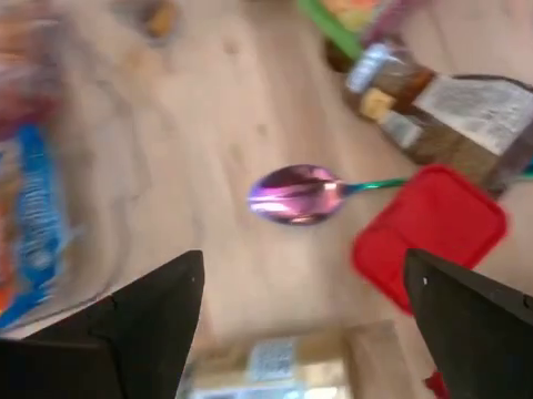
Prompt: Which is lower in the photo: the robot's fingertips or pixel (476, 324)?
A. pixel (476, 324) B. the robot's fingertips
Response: A

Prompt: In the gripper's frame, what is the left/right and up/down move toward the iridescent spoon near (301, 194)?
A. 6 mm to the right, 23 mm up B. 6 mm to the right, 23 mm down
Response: B

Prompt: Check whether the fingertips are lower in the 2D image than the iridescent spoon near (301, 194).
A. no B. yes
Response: B

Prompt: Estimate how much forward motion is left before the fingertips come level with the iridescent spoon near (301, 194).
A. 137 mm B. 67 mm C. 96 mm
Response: A

